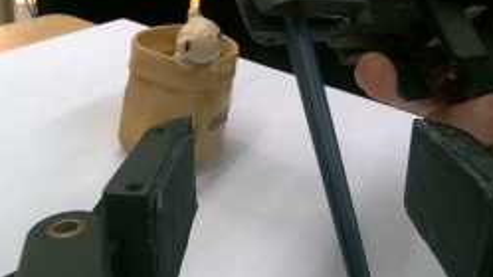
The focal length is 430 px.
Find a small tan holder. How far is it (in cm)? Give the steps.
Location: (171, 92)
Edges: (127, 84), (229, 101)
Span in the image = √((229 - 127)² + (101 - 84)²) = 103 px
Actual span ≈ 6.7 cm
Distance from the camera = focal length · actual span / span in the image = 430 · 6.7 / 103 = 28.0 cm
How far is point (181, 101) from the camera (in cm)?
26.7
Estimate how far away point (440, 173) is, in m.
0.090
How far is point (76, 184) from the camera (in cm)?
26.3
